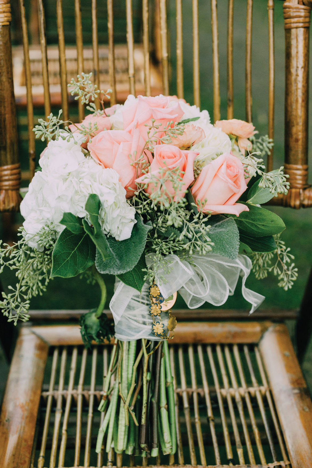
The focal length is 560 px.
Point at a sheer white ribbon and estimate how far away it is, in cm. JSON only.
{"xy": [189, 285], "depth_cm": 67.3}
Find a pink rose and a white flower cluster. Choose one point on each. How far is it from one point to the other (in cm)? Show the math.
Pink rose: pixel (119, 155), depth ≈ 58.4 cm
White flower cluster: pixel (74, 192), depth ≈ 57.6 cm
Offset across the image ≈ 6.1 cm
Depth offset = 58.4 - 57.6 = 0.8 cm
Distance = √(offset across the image² + depth offset²) = √(6.1² + 0.8²) = 6.2 cm
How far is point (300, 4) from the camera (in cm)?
75.3
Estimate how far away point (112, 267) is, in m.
0.589
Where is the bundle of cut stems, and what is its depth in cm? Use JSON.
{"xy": [139, 401], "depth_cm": 71.5}
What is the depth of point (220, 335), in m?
0.847
